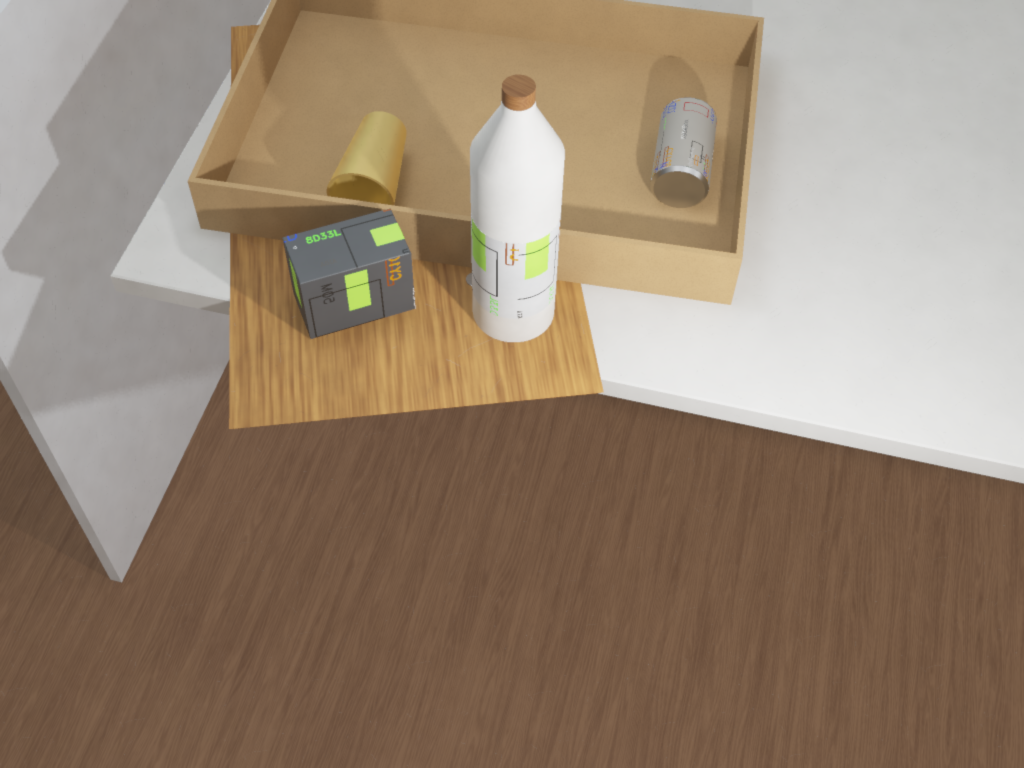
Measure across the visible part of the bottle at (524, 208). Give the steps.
True size ≈ 8.5 cm
Edges: (471, 208), (560, 208)
Apparent size = 560 − 471 = 89 px
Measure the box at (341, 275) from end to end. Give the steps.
True size ≈ 12.3 cm
Edges: (293, 289), (411, 257)
Apparent size = √((411 − 293)² + (289 − 257)²) = 122 px
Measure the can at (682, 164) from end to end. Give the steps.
True size ≈ 13.1 cm
Edges: (676, 207), (692, 98)
Apparent size = √((692 − 676)² + (207 − 98)²) = 110 px
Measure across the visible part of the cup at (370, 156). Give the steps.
True size ≈ 6.3 cm
Edges: (345, 152), (401, 162)
Apparent size = √((401 − 345)² + (162 − 152)²) = 57 px
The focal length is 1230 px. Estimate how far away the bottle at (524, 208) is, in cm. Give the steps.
Distance = focal length × true size ÷ apparent size = 1230 × 8.5 ÷ 89 = 117.5 cm
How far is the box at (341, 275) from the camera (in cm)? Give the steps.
Distance = focal length × true size ÷ apparent size = 1230 × 12.3 ÷ 122 = 124.0 cm
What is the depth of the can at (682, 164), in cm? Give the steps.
Distance = focal length × true size ÷ apparent size = 1230 × 13.1 ÷ 110 = 146.5 cm
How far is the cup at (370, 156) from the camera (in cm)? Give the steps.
Distance = focal length × true size ÷ apparent size = 1230 × 6.3 ÷ 57 = 135.9 cm
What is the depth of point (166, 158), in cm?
188.1
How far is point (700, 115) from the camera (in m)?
1.419
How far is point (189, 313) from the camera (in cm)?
209.0
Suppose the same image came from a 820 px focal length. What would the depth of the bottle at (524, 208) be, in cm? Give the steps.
Distance = focal length × true size ÷ apparent size = 820 × 8.5 ÷ 89 = 78.3 cm
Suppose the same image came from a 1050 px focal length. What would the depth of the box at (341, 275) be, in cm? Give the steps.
Distance = focal length × true size ÷ apparent size = 1050 × 12.3 ÷ 122 = 105.9 cm
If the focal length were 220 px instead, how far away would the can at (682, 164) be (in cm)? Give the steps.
Distance = focal length × true size ÷ apparent size = 220 × 13.1 ÷ 110 = 26.2 cm
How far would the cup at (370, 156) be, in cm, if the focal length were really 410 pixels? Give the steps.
Distance = focal length × true size ÷ apparent size = 410 × 6.3 ÷ 57 = 45.3 cm
